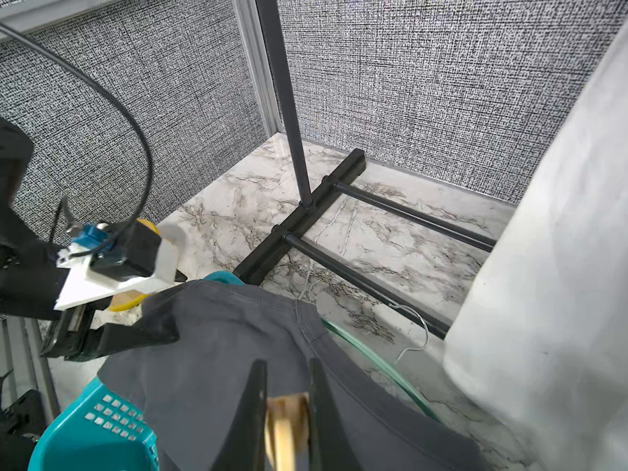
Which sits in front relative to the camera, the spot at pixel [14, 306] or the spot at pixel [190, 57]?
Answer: The spot at pixel [14, 306].
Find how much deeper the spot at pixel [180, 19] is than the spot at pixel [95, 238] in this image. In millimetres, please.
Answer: Approximately 386 millimeters.
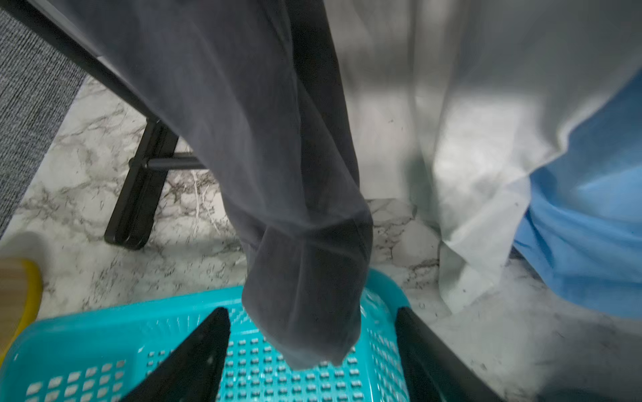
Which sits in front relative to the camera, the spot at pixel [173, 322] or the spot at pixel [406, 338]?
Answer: The spot at pixel [406, 338].
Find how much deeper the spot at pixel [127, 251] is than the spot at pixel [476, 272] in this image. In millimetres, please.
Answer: Approximately 132 millimeters.
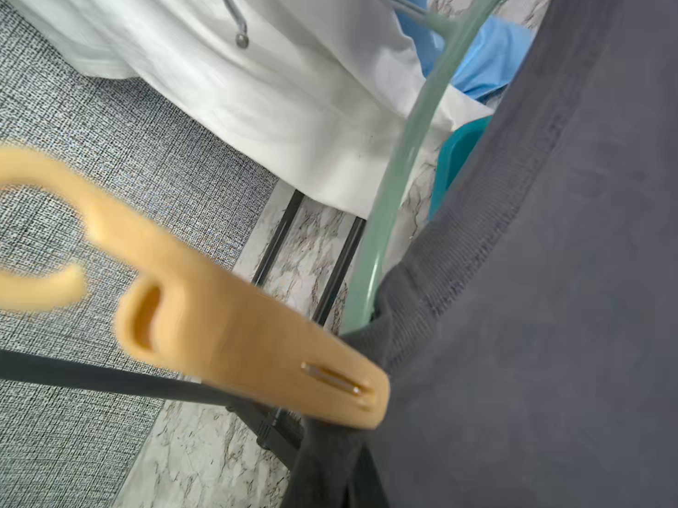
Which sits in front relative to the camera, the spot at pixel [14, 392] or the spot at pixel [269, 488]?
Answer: The spot at pixel [269, 488].
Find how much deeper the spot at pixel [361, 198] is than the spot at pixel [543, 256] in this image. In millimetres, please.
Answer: Approximately 322 millimeters.
